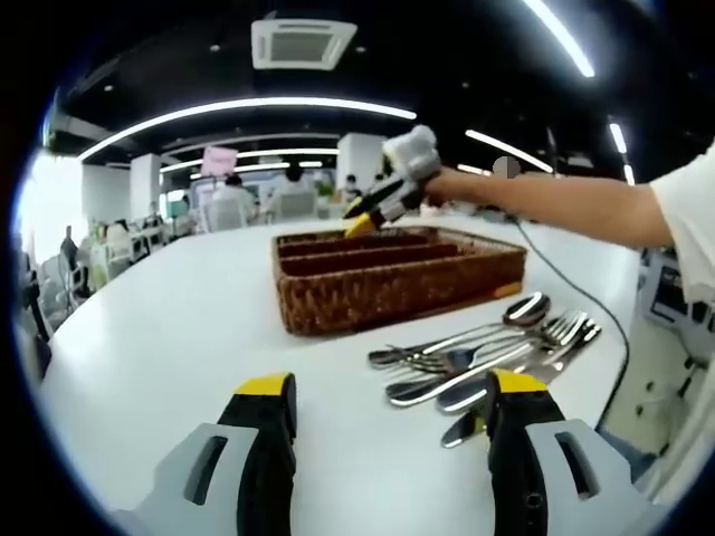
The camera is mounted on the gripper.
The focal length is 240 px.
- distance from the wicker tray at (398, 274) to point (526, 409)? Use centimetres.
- ~15.9 cm
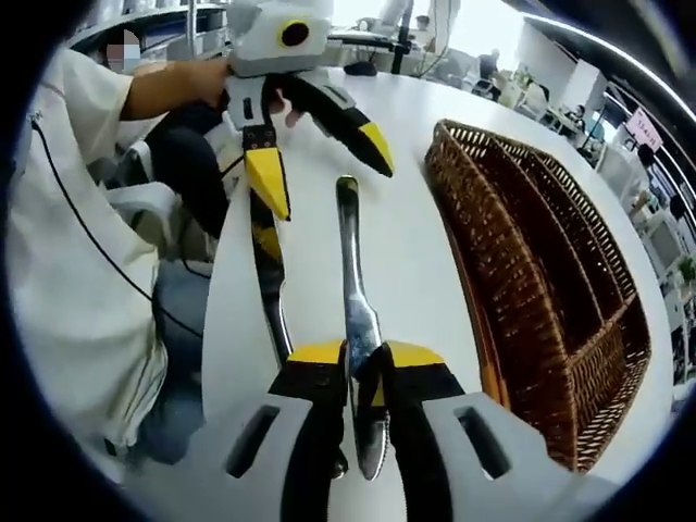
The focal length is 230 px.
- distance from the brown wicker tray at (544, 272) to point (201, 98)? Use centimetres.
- ~39.4 cm
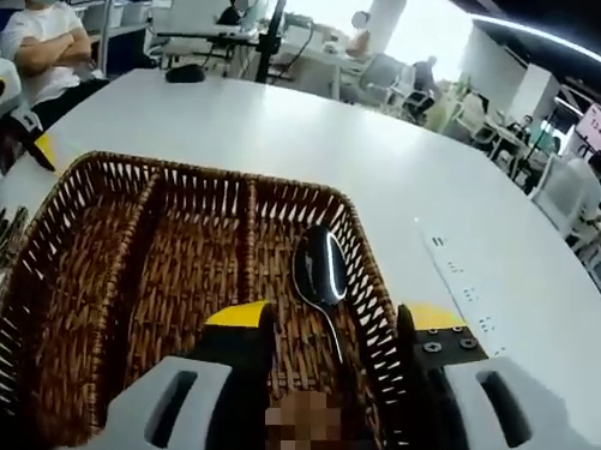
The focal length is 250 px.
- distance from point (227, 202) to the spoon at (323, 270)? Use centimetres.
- ~10.1 cm
